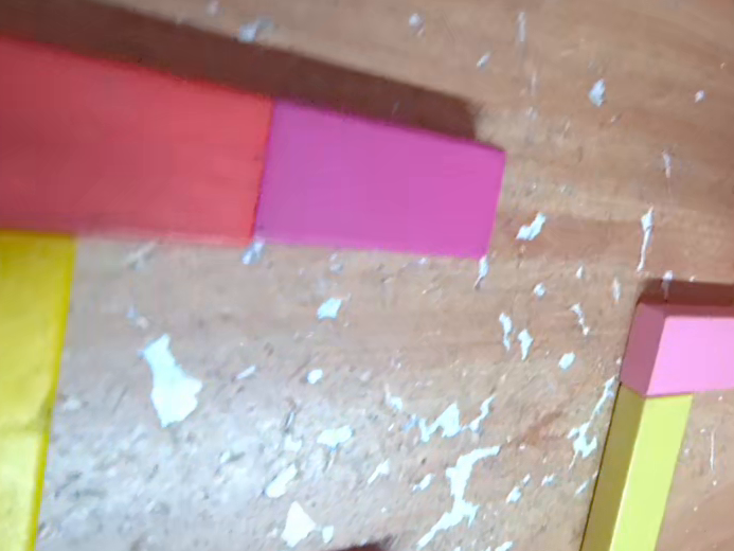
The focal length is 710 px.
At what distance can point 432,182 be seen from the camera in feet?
0.572

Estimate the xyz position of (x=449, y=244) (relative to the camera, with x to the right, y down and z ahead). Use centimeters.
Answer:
(2.2, -0.8, 18.1)

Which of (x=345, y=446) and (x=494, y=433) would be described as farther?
(x=494, y=433)

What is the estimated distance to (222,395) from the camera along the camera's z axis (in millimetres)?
184

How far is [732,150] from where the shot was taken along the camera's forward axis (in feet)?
0.803

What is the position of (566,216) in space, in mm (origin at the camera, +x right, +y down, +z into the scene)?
(62, -17, 216)

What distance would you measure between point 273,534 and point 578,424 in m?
0.106

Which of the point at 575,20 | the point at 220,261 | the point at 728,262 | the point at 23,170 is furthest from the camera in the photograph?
the point at 728,262

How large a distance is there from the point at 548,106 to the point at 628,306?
8.0cm

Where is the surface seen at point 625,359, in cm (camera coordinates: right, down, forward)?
(9.3, 2.9, 24.6)

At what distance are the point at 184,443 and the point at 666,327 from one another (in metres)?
0.150

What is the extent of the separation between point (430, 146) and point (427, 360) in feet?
0.206

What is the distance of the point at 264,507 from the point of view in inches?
7.77

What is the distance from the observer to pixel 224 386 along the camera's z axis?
184 millimetres

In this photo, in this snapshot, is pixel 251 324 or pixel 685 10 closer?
pixel 251 324

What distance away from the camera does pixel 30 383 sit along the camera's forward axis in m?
0.152

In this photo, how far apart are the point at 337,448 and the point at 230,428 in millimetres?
29

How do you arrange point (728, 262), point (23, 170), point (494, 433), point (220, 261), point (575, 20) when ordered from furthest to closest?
point (728, 262), point (494, 433), point (575, 20), point (220, 261), point (23, 170)

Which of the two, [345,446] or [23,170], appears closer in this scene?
[23,170]

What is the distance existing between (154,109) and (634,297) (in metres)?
0.166

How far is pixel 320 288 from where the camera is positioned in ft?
0.613

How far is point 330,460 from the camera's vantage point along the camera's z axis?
0.202 meters

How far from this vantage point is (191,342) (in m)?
0.177
